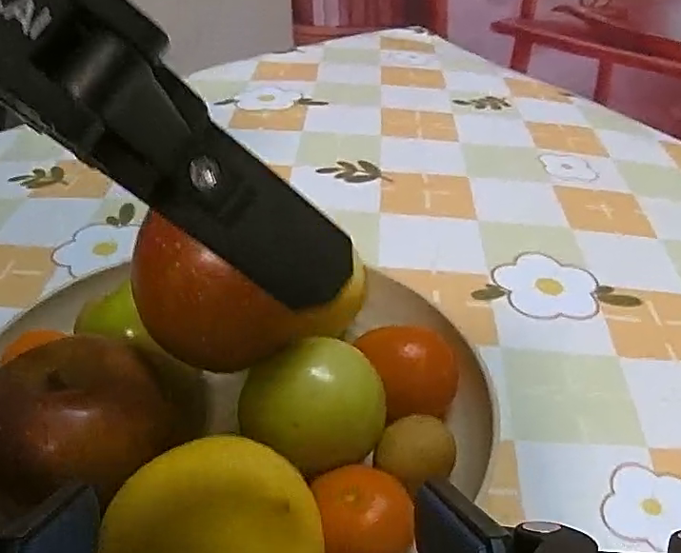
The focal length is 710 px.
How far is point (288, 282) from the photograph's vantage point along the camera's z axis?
0.440 feet

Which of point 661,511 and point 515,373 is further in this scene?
point 515,373

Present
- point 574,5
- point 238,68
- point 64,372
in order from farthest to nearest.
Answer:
point 574,5 → point 238,68 → point 64,372

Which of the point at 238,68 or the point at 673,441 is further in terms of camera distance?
the point at 238,68

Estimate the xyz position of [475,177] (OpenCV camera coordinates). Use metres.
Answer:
(0.086, -0.063, 0.441)

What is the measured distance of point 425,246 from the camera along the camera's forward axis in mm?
371

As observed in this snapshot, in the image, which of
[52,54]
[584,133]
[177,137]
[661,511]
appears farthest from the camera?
[584,133]

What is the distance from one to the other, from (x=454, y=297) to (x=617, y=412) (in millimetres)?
97

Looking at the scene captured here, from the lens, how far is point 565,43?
919 mm

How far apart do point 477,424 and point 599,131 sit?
1.174 ft

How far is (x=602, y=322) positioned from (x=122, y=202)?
27.6cm

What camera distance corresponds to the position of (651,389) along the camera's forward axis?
0.28 metres

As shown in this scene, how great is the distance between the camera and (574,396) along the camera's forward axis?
10.97 inches

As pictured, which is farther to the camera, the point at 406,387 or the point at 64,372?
the point at 406,387

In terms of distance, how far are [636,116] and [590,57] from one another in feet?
0.37

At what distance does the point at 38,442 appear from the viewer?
185 mm

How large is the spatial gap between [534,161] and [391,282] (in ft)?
0.72

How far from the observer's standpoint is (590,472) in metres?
0.24

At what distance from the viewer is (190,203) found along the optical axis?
0.391ft

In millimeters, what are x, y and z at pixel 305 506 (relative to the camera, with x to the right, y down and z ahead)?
(-8, 58, 172)

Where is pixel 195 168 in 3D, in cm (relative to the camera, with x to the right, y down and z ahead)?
(-2.4, -1.8, 11.6)

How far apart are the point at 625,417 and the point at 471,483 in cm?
9.4

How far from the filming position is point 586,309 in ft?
1.08
